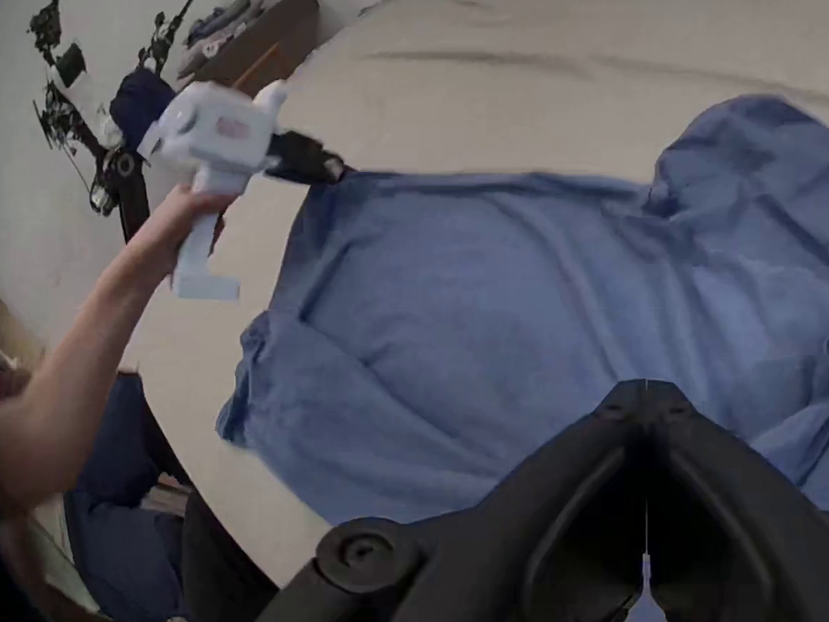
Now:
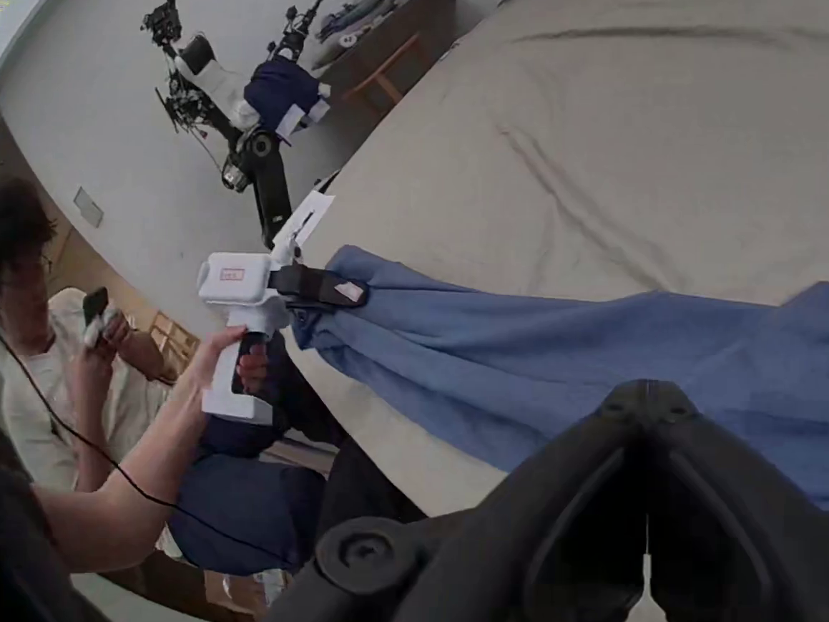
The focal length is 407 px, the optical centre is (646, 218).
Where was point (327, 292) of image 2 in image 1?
moved
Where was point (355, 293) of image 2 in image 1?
moved
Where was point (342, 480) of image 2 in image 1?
[197, 525]
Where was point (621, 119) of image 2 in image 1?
[419, 157]
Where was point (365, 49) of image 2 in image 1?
[225, 59]
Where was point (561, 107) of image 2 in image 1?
[374, 139]
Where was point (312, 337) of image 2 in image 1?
moved
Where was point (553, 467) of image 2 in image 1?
on the gripper
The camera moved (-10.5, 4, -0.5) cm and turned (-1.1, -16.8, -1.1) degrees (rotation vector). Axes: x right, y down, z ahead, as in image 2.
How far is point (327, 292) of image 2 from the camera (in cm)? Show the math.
In image 1: it moved, so can't triangulate
Estimated depth: about 35.9 cm
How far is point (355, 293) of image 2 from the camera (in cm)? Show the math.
In image 1: it moved, so can't triangulate
Estimated depth: about 37.1 cm
